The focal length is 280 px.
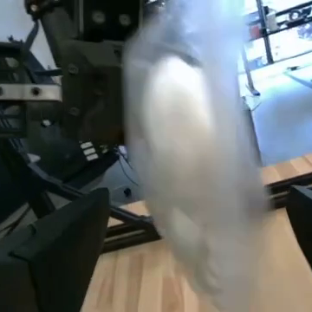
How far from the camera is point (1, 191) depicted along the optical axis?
273.9 centimetres

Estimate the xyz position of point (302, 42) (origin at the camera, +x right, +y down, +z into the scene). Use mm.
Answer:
(2211, -1702, 4066)

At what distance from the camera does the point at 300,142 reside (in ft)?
7.97

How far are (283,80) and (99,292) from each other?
14.057ft

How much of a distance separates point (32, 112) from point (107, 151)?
1898 millimetres

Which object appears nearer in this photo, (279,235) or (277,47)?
(279,235)

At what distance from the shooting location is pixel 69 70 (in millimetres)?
166

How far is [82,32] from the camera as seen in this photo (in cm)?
20.2

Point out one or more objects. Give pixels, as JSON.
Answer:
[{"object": "pouch", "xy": [192, 147]}]

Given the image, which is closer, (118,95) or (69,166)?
(118,95)

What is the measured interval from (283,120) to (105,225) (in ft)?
10.45

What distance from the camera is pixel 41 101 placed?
7.08 inches

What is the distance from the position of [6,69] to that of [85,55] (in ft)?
0.17

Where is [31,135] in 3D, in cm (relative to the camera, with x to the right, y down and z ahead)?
(-7.8, -1.3, 18.4)

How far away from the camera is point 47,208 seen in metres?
0.64

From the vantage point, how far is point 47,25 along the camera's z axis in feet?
0.83

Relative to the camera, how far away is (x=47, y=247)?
2.63 inches

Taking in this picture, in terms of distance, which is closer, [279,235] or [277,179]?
[279,235]
